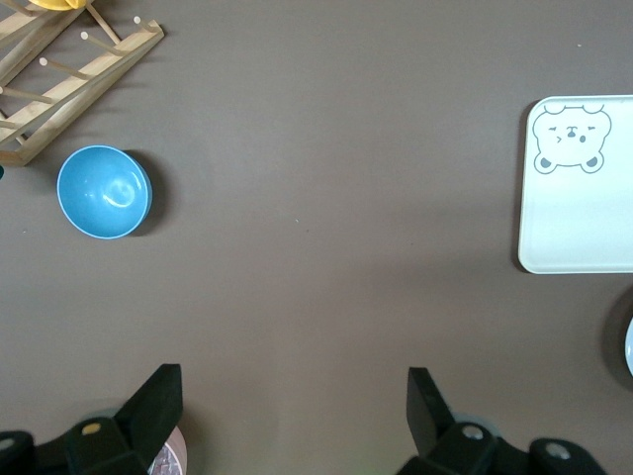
### Estimate the camera's range to the pink bowl at pixel <172, 456>. I need it in metres. No need to be exact. Return JSON.
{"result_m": 0.59}

### How far back from the lens is the spot at <114, 120>, in metres? No need to be exact. Return JSON.
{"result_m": 0.59}

### Tell me how far into the scene the spot at <605, 342> sits, measured from the camera. I need it in metres. No need to be exact. Return JSON.
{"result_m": 0.62}

### The spot at <73, 303> is how far from the camera, in metres? No need to be exact. Return JSON.
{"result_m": 0.63}

